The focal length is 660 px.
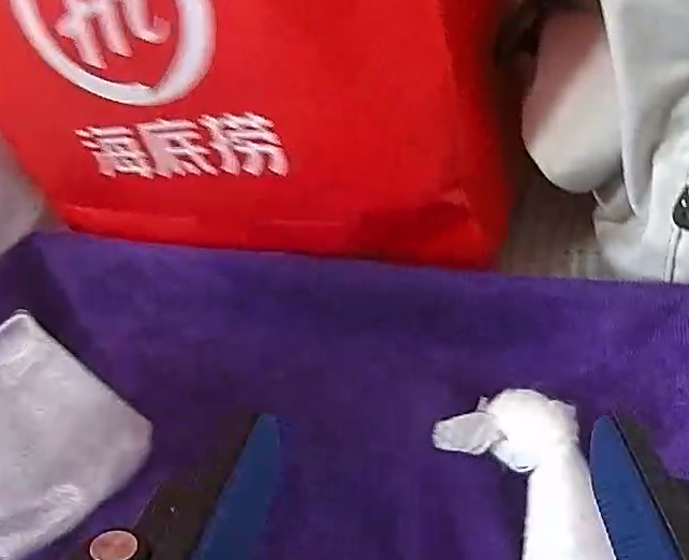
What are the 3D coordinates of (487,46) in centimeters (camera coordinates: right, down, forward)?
(5.1, -8.6, 22.9)

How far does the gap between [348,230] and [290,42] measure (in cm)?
8.3

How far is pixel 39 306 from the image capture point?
1.050ft

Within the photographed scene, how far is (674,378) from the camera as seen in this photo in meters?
0.195

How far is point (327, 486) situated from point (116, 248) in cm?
15.5

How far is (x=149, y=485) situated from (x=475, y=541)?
0.134 meters

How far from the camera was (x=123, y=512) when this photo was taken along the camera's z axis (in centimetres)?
25.0

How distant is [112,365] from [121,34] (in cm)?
15.8

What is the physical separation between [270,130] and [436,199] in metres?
0.064

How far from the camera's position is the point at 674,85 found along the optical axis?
18.5 cm

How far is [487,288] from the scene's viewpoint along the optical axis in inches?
9.43

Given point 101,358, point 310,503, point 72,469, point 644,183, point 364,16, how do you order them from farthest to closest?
point 101,358, point 72,469, point 310,503, point 644,183, point 364,16

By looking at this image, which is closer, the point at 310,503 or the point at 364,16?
the point at 364,16

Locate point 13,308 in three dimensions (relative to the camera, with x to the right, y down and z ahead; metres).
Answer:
(-0.172, 0.016, 0.312)

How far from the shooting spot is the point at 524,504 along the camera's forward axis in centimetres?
20.7

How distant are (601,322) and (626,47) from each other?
9.5cm

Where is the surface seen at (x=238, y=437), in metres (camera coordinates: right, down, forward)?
(-0.017, 0.025, 0.105)

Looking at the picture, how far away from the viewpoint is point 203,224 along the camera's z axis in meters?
0.283

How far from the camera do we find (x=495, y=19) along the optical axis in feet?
0.774

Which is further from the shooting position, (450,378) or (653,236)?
(450,378)

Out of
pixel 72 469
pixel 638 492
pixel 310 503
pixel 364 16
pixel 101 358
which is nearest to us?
pixel 638 492

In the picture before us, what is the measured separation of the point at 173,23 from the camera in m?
0.202

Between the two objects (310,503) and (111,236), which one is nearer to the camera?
(310,503)
